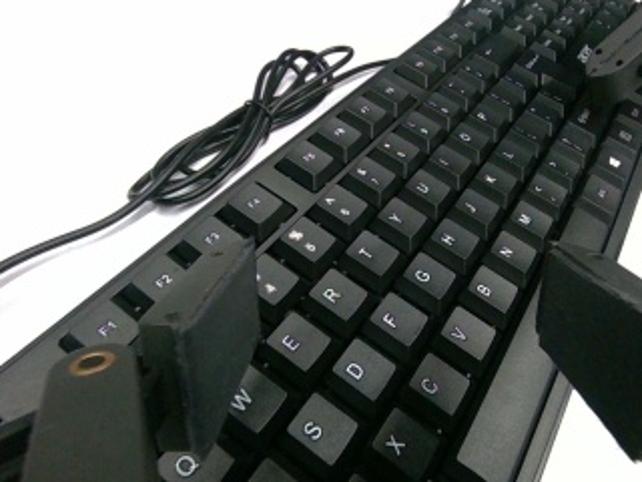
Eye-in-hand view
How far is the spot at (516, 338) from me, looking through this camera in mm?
127
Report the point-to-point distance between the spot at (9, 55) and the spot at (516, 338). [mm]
250
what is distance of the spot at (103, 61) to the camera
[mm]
217
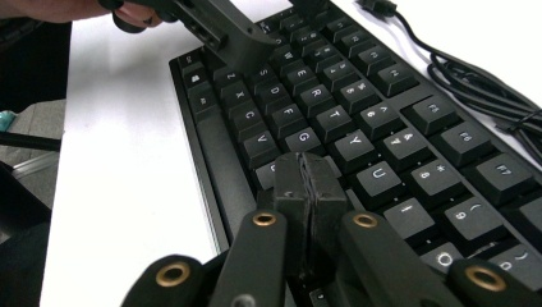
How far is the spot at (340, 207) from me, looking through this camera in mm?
73
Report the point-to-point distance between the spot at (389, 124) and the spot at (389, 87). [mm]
24
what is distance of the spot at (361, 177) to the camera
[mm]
116
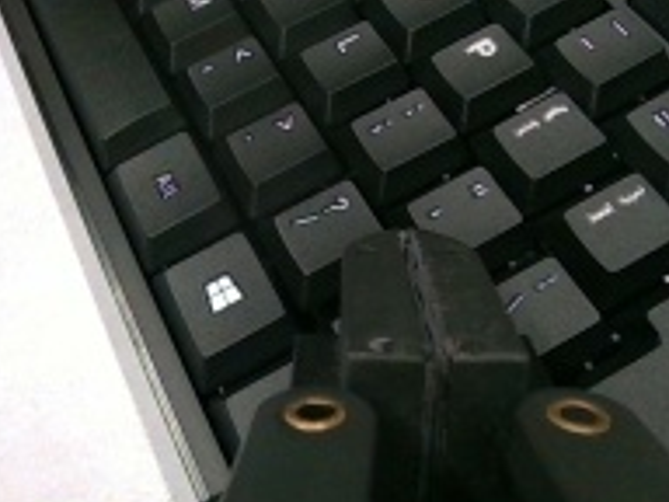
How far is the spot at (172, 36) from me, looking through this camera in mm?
145
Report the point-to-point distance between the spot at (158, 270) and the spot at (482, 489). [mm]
70
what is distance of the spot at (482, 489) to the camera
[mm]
75
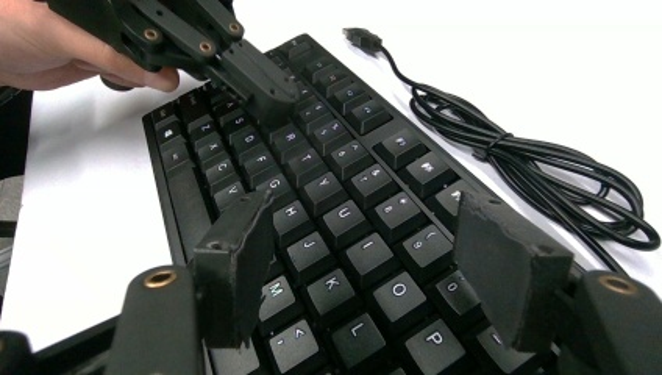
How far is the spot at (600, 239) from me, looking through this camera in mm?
130
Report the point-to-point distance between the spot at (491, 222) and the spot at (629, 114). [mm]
145
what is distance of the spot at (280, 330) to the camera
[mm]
118
